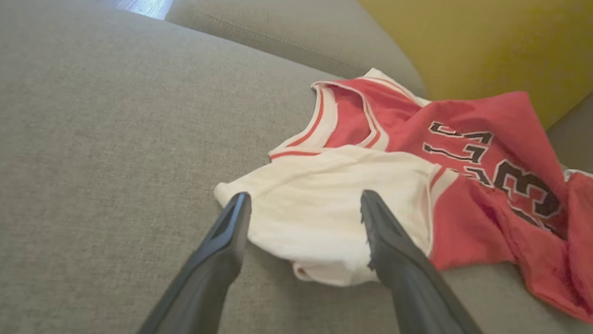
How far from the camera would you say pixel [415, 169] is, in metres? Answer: 0.180
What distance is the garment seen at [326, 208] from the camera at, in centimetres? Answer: 15.4
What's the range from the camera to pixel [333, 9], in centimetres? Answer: 67.5
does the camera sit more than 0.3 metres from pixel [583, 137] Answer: yes
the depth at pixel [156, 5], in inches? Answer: 47.3
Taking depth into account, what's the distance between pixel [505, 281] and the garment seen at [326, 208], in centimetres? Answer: 14.9
